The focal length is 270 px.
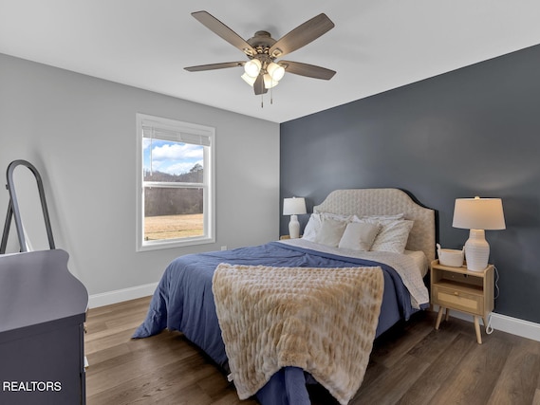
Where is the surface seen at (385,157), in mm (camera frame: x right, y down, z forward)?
(1495, -574, 3387)

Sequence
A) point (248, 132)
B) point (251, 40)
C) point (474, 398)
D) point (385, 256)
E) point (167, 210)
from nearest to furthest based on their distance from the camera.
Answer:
point (474, 398), point (251, 40), point (385, 256), point (167, 210), point (248, 132)

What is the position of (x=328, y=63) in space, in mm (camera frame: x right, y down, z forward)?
(599, -1410, 2682)

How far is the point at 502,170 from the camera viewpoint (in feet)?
8.17

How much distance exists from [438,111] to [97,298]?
440cm

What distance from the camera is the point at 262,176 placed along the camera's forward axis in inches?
184

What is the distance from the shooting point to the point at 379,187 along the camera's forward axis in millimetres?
3457

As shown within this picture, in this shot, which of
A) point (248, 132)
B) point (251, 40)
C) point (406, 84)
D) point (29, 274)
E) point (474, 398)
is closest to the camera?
point (29, 274)

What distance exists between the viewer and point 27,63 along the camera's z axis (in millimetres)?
2753

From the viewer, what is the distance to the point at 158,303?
97.5 inches

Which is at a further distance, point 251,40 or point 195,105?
point 195,105

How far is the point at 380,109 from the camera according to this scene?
11.3 feet

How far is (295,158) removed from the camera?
463cm

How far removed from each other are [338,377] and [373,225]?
1.80m

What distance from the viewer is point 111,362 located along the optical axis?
6.81 feet

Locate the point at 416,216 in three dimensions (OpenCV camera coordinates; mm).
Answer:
(1681, 164, 3007)

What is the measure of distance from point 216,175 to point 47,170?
1.95 meters

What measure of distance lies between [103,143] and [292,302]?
115 inches

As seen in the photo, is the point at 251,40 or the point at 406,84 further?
the point at 406,84

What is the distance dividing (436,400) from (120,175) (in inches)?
144

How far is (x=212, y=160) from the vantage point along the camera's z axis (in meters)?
4.04

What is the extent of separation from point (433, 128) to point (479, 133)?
1.49 feet
